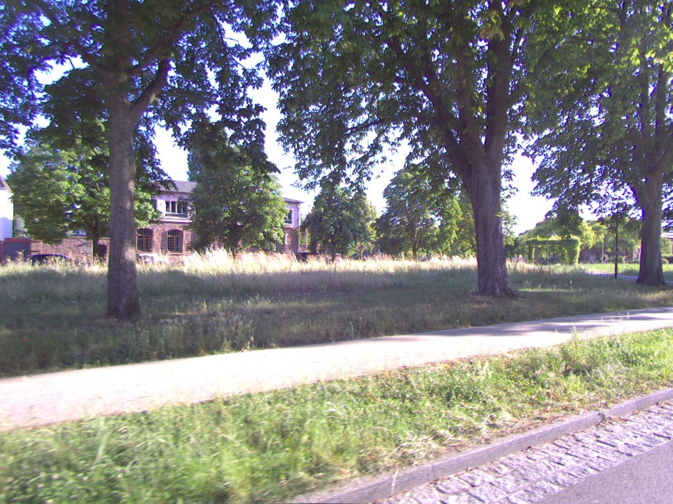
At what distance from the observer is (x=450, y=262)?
78.7 feet

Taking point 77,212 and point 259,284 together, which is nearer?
point 259,284

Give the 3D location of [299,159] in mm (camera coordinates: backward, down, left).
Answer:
(-10195, -2199, 931)

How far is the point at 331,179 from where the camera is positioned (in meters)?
13.1

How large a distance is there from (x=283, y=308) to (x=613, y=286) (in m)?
13.4

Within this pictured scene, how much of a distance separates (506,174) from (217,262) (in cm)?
1402

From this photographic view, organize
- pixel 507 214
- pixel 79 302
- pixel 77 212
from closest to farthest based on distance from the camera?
pixel 79 302 → pixel 77 212 → pixel 507 214

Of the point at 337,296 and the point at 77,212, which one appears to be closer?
the point at 337,296

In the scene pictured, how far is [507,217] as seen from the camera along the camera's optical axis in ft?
155

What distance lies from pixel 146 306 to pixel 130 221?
6.49 ft

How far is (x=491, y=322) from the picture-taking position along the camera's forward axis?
28.7ft

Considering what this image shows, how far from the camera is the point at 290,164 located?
683 inches

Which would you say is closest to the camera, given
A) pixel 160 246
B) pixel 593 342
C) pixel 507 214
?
pixel 593 342

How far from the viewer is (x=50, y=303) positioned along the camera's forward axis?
8879 millimetres

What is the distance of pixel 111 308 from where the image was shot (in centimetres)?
682

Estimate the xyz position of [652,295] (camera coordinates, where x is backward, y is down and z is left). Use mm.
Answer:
(-14335, 1412, -10581)

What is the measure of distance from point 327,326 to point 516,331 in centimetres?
359

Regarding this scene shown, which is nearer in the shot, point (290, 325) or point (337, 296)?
point (290, 325)

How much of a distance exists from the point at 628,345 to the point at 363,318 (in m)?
4.26

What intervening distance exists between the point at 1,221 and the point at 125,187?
44.2 meters

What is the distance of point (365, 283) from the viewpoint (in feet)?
49.3

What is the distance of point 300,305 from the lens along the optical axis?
893 cm

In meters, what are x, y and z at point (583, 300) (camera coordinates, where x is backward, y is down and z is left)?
(-12.03, 1.31, -6.99)
